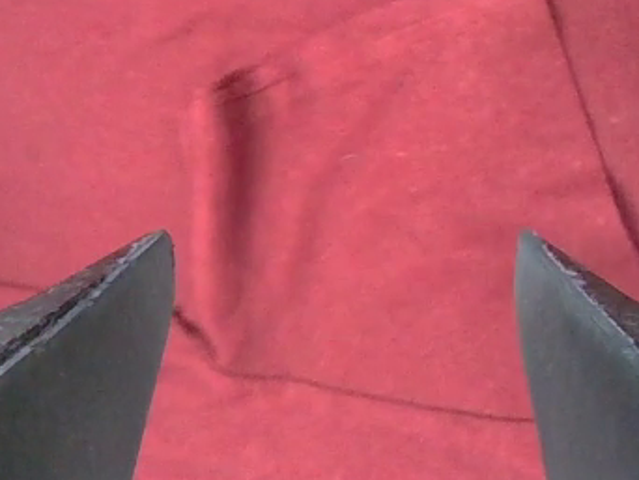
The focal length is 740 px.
1. Tell me the distance from the viewpoint to the spot at pixel (243, 374).
(A) 16.6 centimeters (B) 33.8 centimeters (C) 4.0 centimeters (D) 8.1 centimeters
(B)
2. For this image, determine the depth of the spot at pixel (496, 70).
(A) 26.7 centimeters (B) 17.7 centimeters
(A)
3. Now determine: the spot at pixel (105, 210) or the spot at pixel (624, 144), which is farther from the camera?
(A) the spot at pixel (105, 210) (B) the spot at pixel (624, 144)
(A)
